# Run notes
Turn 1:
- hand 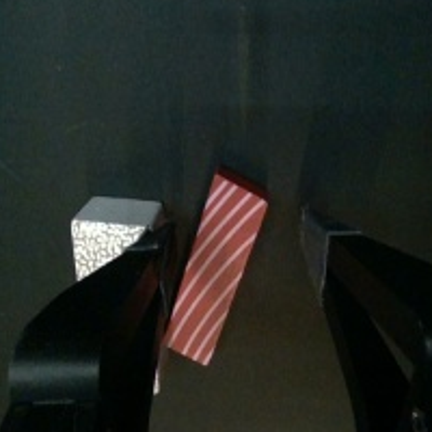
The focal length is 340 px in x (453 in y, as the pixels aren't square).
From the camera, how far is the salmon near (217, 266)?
roughly 14.2 cm
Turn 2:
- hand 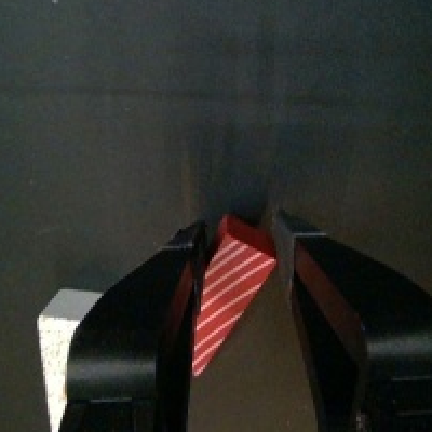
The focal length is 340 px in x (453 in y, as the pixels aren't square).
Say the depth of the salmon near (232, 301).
roughly 14.8 cm
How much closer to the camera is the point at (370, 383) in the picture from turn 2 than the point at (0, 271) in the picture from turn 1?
11.2 cm
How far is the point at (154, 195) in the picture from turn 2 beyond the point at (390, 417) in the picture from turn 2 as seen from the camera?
roughly 10.6 cm
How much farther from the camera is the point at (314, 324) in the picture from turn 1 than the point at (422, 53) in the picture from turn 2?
3.4 cm
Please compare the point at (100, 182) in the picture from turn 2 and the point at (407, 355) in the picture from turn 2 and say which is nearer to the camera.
the point at (407, 355) in the picture from turn 2
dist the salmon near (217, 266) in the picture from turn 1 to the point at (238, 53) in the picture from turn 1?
roughly 6.6 cm
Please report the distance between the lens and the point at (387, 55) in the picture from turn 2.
roughly 13.3 cm
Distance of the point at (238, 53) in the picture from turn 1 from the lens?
roughly 13.3 cm
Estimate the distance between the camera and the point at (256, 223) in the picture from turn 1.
roughly 13.5 cm
